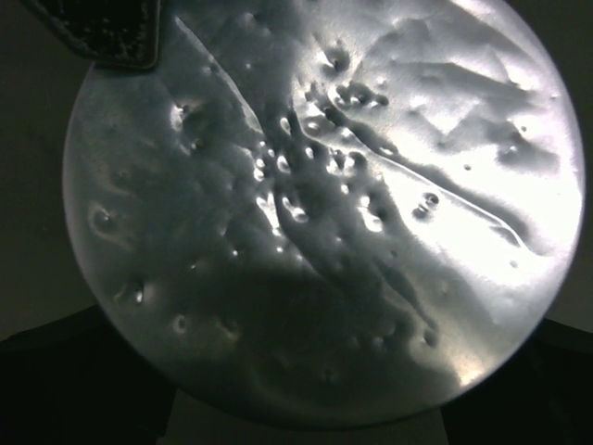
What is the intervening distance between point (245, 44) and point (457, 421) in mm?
112

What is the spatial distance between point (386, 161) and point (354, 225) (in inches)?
0.47

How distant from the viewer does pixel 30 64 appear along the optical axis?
0.172 meters

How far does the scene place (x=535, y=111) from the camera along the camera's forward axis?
0.198 feet

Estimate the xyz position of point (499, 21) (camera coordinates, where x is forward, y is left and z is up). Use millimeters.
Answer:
(61, -34, 34)

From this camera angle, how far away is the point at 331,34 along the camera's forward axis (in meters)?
0.061

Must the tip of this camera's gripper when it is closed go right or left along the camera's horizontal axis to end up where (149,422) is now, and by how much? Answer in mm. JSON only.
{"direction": "left", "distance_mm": 45}

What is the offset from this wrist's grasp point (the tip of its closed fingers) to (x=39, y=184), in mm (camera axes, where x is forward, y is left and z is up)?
(11, 119, 36)

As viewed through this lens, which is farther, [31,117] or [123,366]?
[31,117]

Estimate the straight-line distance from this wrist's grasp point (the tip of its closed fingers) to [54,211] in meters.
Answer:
0.113

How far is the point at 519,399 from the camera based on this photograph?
7.4 centimetres

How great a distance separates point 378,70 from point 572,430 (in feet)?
0.232

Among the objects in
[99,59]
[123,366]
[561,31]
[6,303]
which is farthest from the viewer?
[561,31]

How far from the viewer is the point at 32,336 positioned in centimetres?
7.4

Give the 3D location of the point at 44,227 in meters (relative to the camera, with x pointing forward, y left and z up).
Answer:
(0.157, 0.112, -0.002)

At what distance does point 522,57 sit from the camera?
6.1 cm

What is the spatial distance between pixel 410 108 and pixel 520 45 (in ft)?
0.074

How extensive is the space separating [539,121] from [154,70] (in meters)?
0.066

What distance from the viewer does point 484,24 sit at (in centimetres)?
6.1

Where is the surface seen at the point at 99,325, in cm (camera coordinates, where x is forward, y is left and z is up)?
(8.2, 4.6, -2.4)

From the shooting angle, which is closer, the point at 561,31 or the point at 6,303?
the point at 6,303

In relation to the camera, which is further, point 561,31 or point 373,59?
point 561,31

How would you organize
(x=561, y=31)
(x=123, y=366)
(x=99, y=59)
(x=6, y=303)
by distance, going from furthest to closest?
(x=561, y=31) → (x=6, y=303) → (x=123, y=366) → (x=99, y=59)

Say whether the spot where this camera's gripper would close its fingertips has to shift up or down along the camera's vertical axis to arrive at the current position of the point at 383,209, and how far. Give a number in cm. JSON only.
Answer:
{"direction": "up", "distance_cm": 2.1}

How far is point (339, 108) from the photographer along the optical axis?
0.060m

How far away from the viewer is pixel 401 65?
0.061 meters
